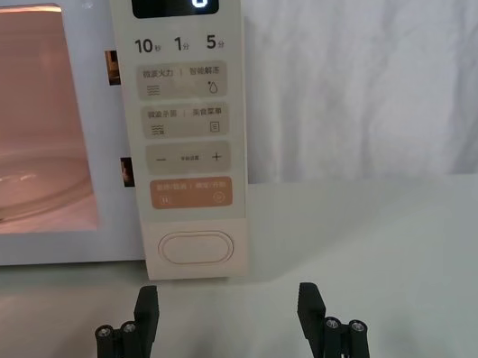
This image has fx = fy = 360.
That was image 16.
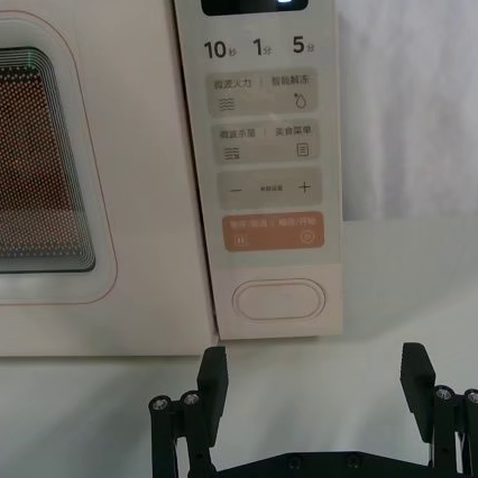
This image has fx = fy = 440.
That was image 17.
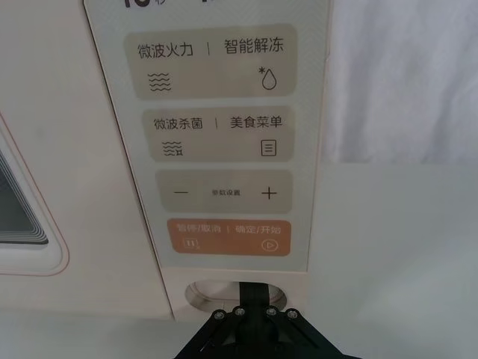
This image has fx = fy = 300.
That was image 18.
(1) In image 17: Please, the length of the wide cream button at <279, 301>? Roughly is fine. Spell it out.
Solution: five centimetres
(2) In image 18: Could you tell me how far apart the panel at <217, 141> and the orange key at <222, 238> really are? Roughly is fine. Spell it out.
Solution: five centimetres
